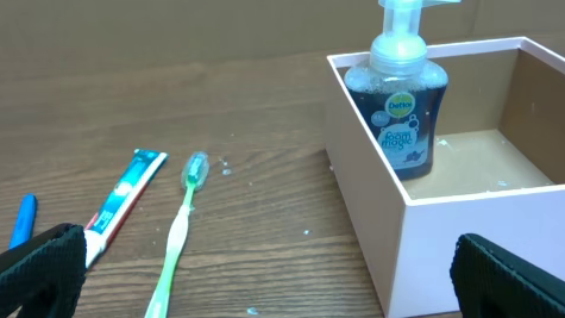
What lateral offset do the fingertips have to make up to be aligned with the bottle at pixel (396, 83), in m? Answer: Roughly 0.101 m right.
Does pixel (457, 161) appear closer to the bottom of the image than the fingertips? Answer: No.
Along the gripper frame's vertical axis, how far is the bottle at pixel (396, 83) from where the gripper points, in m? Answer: Go 0.042 m down.
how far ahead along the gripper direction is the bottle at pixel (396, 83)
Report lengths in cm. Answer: Still 20.9 cm.
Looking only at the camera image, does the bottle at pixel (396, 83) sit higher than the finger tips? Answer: Yes.
